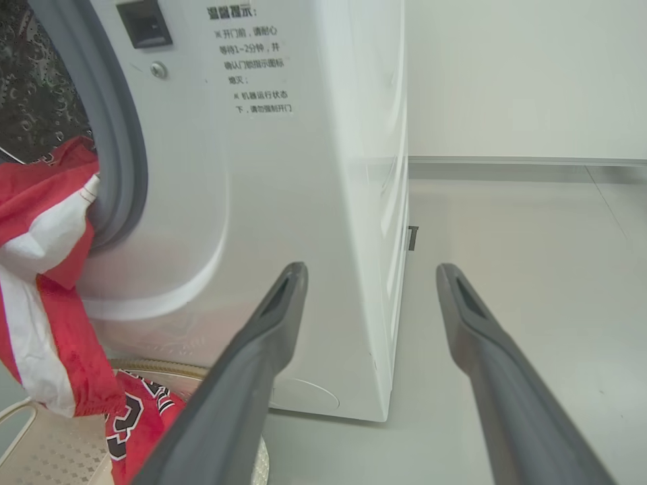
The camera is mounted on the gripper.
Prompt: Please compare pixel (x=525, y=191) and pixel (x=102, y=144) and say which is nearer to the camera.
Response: pixel (x=102, y=144)

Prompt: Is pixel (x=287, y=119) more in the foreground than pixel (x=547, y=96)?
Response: yes

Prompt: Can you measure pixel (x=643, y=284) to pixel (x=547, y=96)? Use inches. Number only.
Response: 15.4

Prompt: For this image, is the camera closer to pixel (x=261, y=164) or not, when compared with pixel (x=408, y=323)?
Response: yes

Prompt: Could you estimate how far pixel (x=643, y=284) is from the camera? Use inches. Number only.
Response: 19.2

